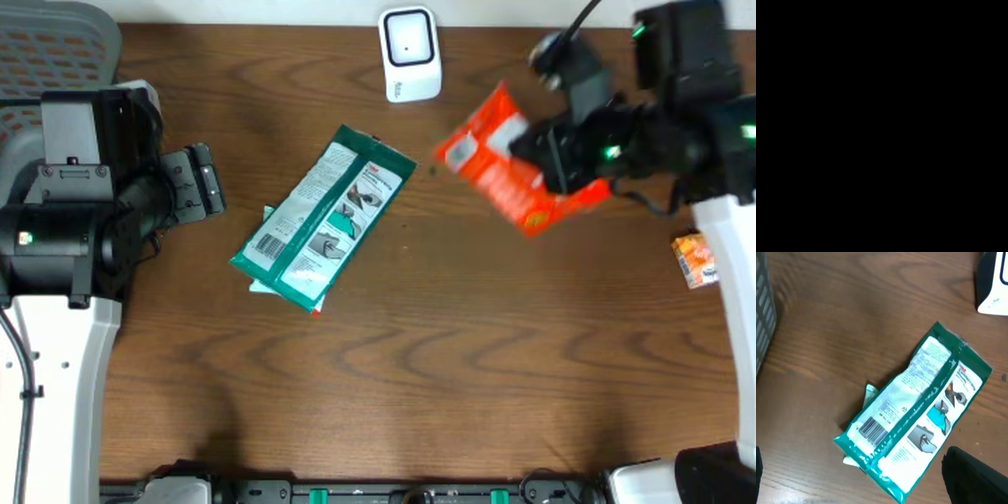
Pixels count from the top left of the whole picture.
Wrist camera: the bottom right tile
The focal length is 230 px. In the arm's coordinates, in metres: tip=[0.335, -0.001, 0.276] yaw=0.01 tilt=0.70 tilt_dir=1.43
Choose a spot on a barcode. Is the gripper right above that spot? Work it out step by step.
Barcode: at (872, 428)
Going straight down, the gripper lands at: (827, 438)
Gap right in the image ≈ 0.065 m
Gap up in the image ≈ 0.016 m
Image right, in the arm's axes = (cos(yaw), sin(yaw)) = (cos(0.01), sin(0.01)) = (1.000, 0.010)
Image up, in the arm's axes = (-sin(yaw), cos(yaw)) = (-0.010, 1.000)
Move = gap right × image right + gap up × image up = 0.065 × (1.000, 0.010) + 0.016 × (-0.010, 1.000) = (0.065, 0.017) m
Target = tip + move = (0.335, -0.001) + (0.065, 0.017) = (0.400, 0.016) m
Length of the move = √(0.065² + 0.017²) = 0.067 m
Lined up (within 0.02 m)? 0.067 ≥ 0.02, so no
